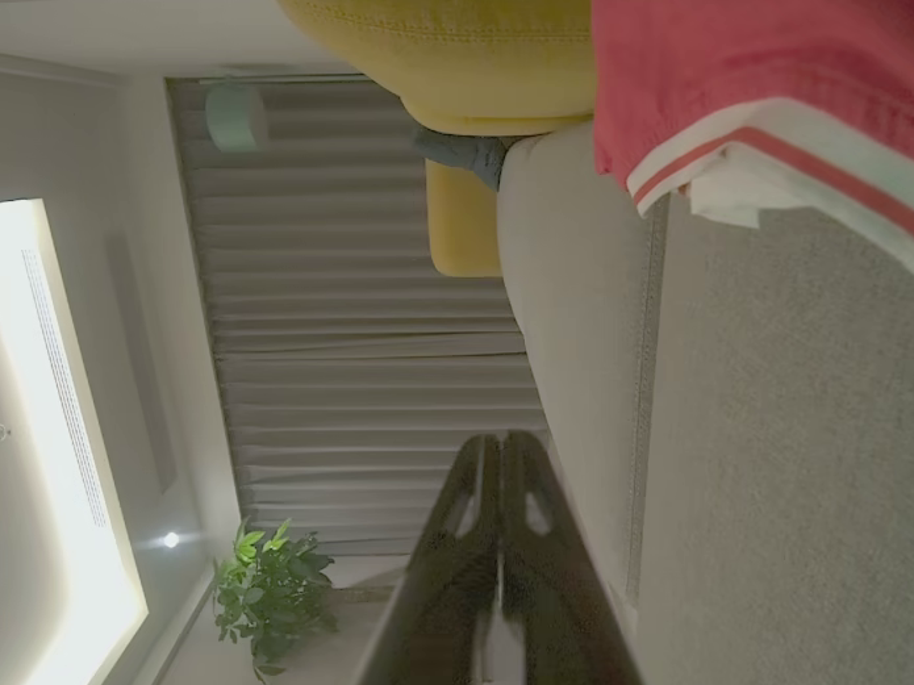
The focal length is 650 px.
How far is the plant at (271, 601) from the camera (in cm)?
343.5
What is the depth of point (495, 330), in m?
3.884
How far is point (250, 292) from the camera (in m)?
3.756
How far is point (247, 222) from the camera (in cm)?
360.9
